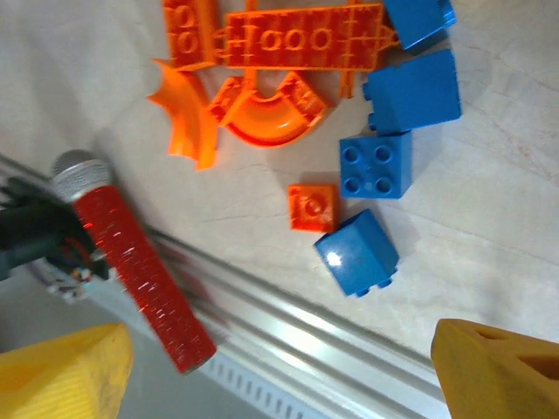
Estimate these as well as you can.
The orange arch at (266, 108) — depth, in cm? Return JSON. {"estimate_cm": 22.6}
what is distance of the small orange tile at (314, 209) to the camera
In cm, please. Return JSON. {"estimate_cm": 23.0}
Depth check: which is nearer the camera, the point at (100, 140) or the long orange plate at (301, 39)? Return JSON. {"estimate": "long orange plate at (301, 39)"}
So how far away from us is the point at (273, 147) in this picture, in cm? Return JSON. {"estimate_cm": 23.0}
Could you check if the point at (279, 144) is closer to the camera than 10 cm? Return JSON. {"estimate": false}
What distance separates the point at (344, 374) from the camera, in cm? Return JSON. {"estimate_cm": 26.9}
